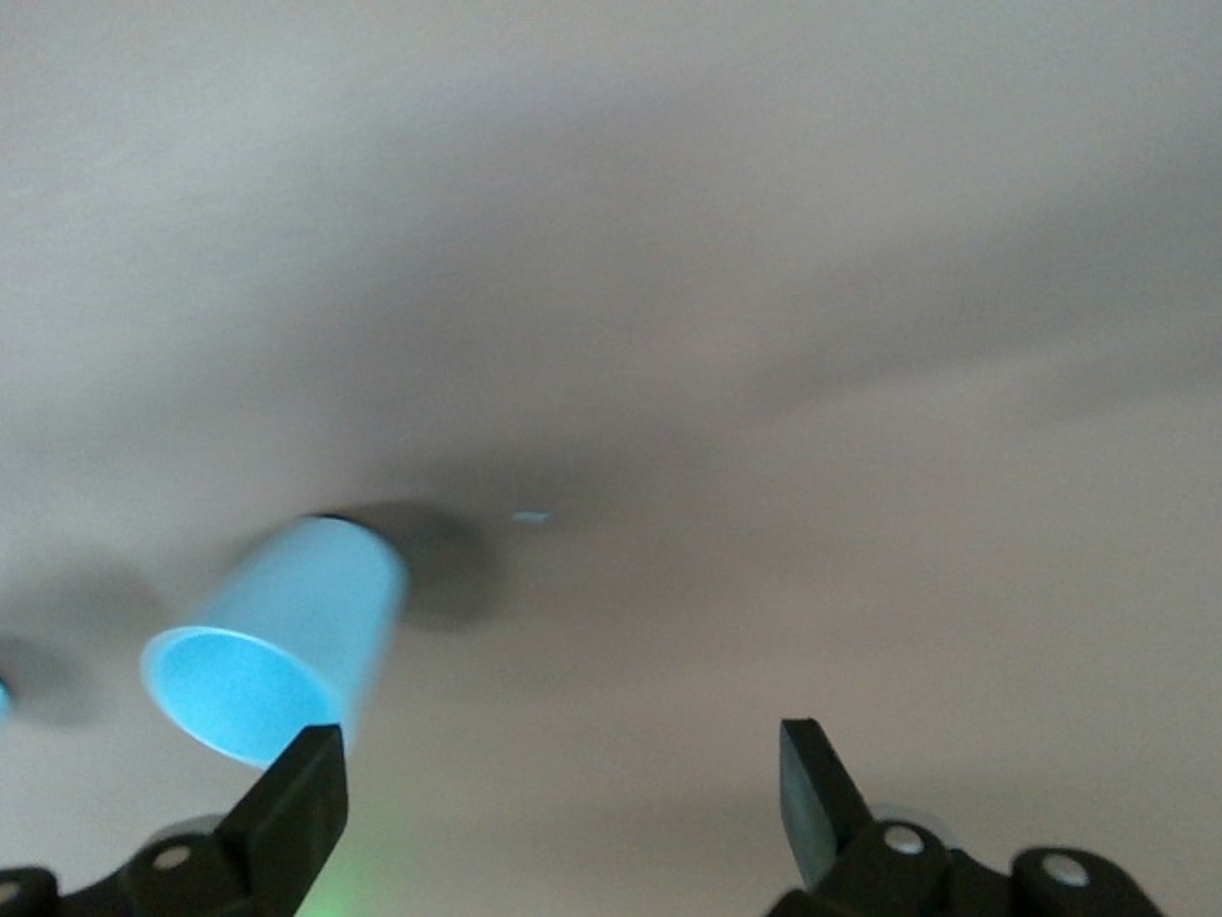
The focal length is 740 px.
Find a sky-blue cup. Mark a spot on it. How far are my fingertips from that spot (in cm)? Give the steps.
Where the fingertips would meet: at (566, 730), depth ≈ 16.4 cm
Sky-blue cup: at (260, 688), depth ≈ 29.6 cm
Forward = object depth - fingertip depth = 29.6 - 16.4 = 13.2 cm
Right of the fingertips ≈ -13.2 cm
Down from the fingertips ≈ 3.2 cm
Distance = √(forward² + right² + down²) = √(13.2² + (-13.2)² + 3.2²) = 18.9 cm
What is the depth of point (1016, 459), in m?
0.270
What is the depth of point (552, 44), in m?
0.219
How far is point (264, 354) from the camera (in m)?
0.291
